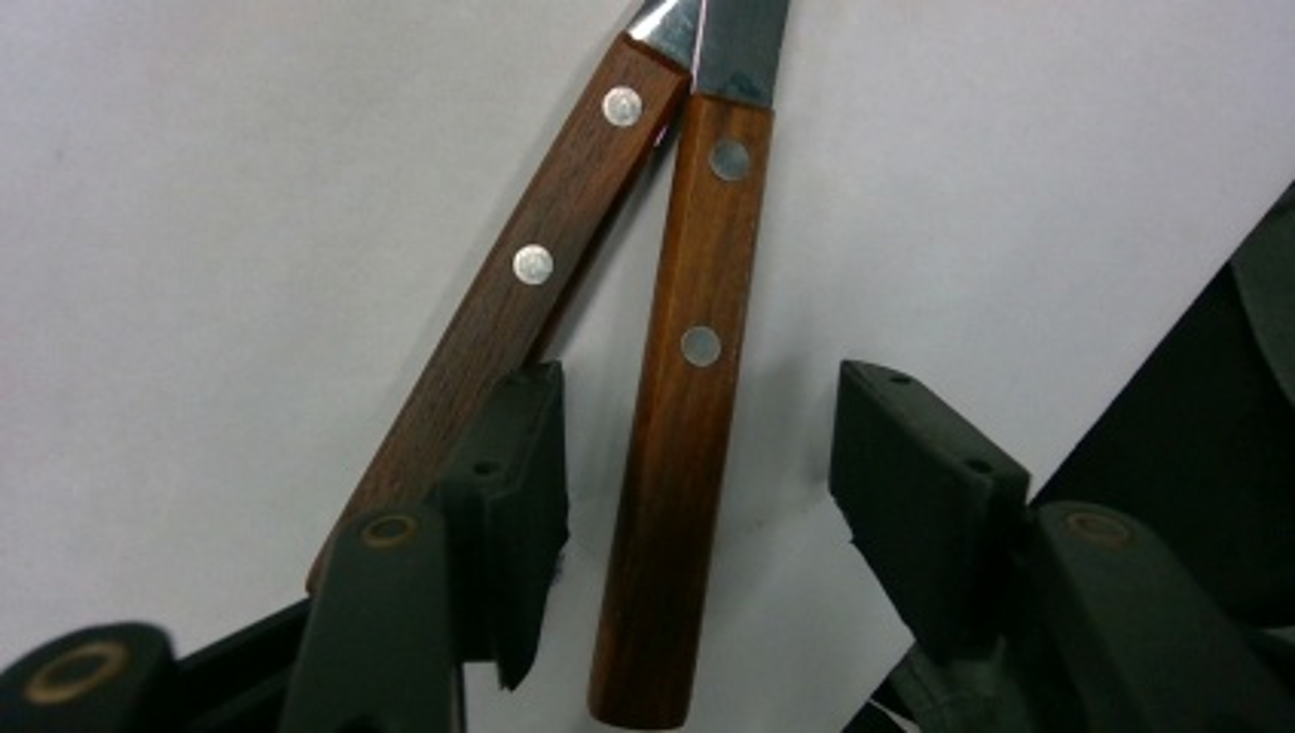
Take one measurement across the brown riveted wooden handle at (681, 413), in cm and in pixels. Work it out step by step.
Actual size ≈ 1.4 cm
Edges: (637, 407), (727, 421)
Apparent size = √((727 − 637)² + (421 − 407)²) = 91 px
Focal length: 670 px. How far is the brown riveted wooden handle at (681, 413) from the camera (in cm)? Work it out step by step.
Depth = focal length × actual size / apparent size = 670 × 1.4 / 91 = 10.3 cm
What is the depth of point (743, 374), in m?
0.11
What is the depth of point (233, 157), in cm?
10.6
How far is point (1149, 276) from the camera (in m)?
0.11
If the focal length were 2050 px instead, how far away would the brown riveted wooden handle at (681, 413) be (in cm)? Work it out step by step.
Depth = focal length × actual size / apparent size = 2050 × 1.4 / 91 = 31.5 cm
